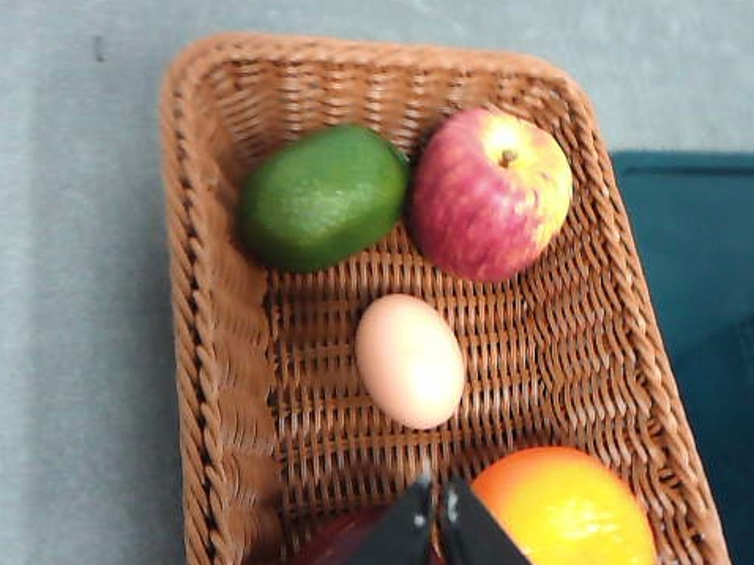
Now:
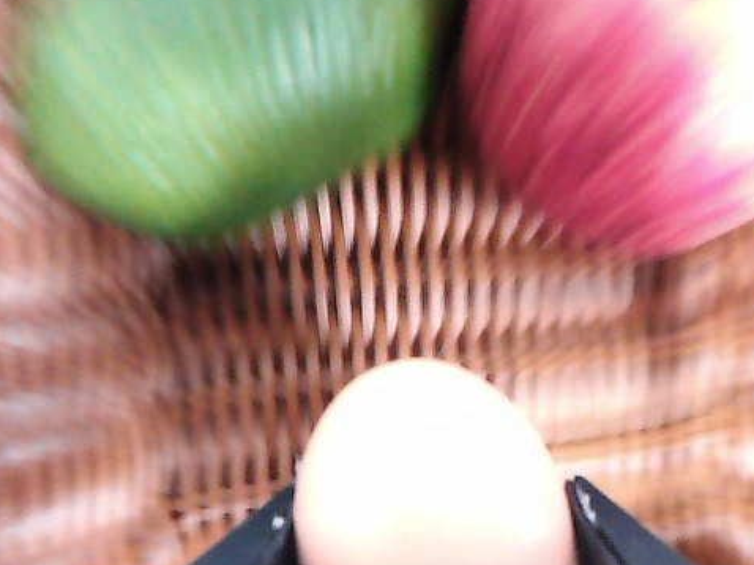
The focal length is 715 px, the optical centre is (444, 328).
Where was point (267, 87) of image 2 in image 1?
[351, 194]
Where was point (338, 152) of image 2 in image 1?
[370, 225]
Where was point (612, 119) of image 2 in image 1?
[480, 204]
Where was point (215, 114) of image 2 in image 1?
[332, 202]
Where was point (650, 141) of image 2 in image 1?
[494, 212]
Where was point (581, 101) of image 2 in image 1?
[469, 199]
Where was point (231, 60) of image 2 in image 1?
[339, 184]
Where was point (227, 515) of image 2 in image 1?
[299, 415]
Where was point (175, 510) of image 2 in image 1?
[273, 411]
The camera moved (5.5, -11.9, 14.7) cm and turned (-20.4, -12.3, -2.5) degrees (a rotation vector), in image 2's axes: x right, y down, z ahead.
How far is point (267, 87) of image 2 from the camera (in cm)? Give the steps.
Same point in image 1: (351, 194)
Lens distortion: small
With the camera's turn undone = (351, 194) rotated by (20.4, 12.3, 2.5) degrees = (518, -103)
Disparity in x = 518 - 267 = 251 px
Pixels from centre = 518 - 444 = 74 px
Depth = (focal length × move right - pixels from centre × move ahead) / disparity = (715 × 5.5 - 74 × 14.7) / 251 = (3932.5 - 1087.8) / 251 = 2844.7 / 251 = 11.3 cm
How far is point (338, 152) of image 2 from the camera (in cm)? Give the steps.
Same point in image 1: (370, 225)
Lens distortion: small
With the camera's turn undone = (370, 225) rotated by (20.4, 12.3, 2.5) degrees = (538, -63)
Disparity in y = -63 - 152 = -215 px
Pixels from centre = -63 - 328 = -391 px
Depth = (focal length × move down - pixels from centre × move ahead) / disparity = (715 × (-11.9) - (-391) × 14.7) / (-215) = (-8508.5 - (-5747.7)) / (-215) = -2760.8 / (-215) = 12.8 cm
